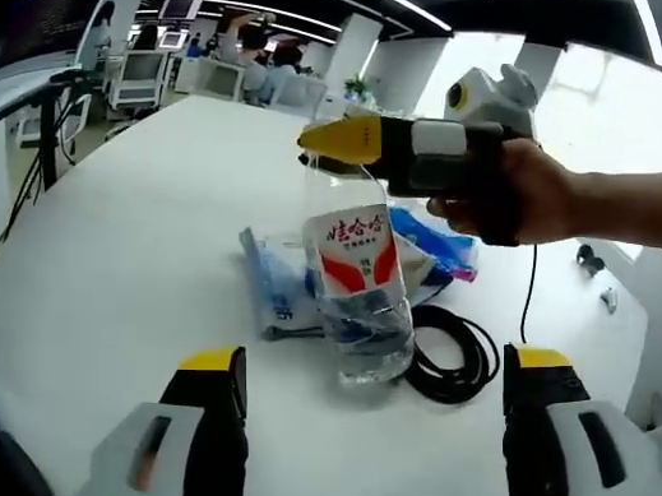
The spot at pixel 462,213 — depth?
Around 19.2 cm.
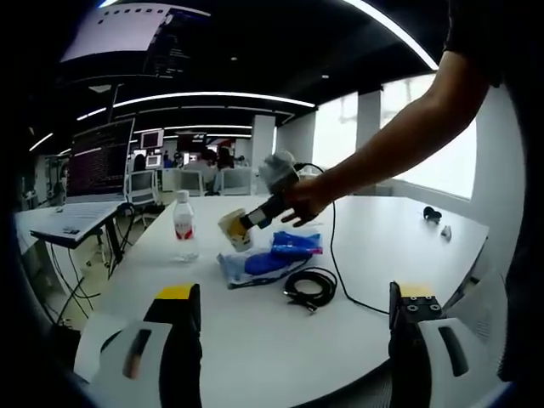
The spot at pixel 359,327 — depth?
Around 24.6 cm.
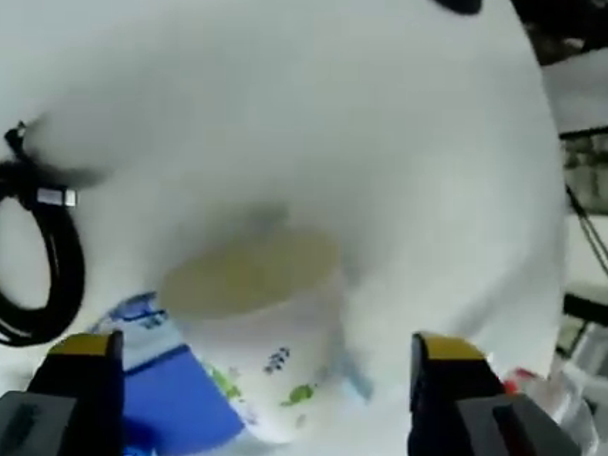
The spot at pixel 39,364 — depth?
Around 12.3 cm.
